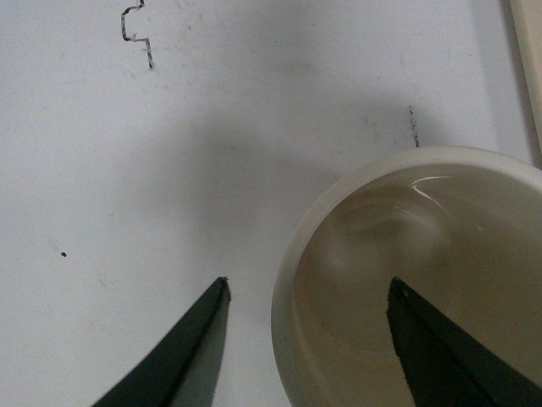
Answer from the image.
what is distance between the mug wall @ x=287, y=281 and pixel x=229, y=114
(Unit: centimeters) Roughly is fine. 12 cm.
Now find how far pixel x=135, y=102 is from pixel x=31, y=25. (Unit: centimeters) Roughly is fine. 8 cm.
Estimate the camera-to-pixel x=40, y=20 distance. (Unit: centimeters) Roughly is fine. 19 cm.
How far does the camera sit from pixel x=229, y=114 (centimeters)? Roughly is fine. 18 cm.
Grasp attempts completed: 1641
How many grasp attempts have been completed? 1641 grasp attempts
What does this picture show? It shows a close view of a cream-coloured, cup-like container on a white surface with a few dark marks, with two dark gripper fingers at the bottom, one on each side of the container's rim.
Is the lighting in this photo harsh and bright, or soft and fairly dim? Soft and fairly dim
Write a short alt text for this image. Dark gripper fingers reach over the rim of a pale, round, open container on a white surface.
